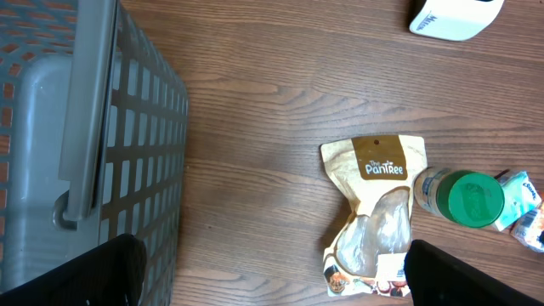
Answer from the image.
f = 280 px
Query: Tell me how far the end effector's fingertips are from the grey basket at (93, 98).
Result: 4.3 inches
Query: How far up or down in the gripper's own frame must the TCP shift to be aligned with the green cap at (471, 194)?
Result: 4.4 inches down
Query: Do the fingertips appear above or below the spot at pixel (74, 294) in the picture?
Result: above
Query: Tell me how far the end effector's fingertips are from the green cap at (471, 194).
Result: 12.8 inches
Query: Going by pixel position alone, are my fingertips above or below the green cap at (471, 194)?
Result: below
